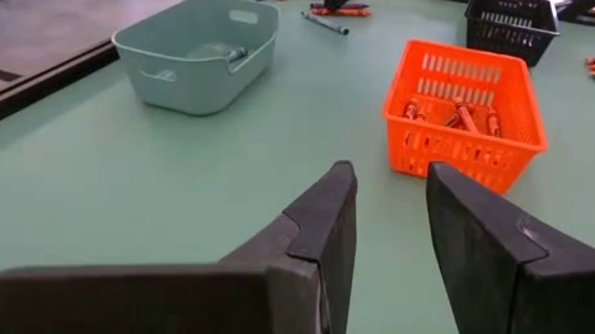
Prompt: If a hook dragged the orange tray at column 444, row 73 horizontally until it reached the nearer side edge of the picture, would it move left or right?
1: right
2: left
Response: 1

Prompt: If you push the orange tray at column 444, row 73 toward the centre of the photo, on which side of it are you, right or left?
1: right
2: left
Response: 1

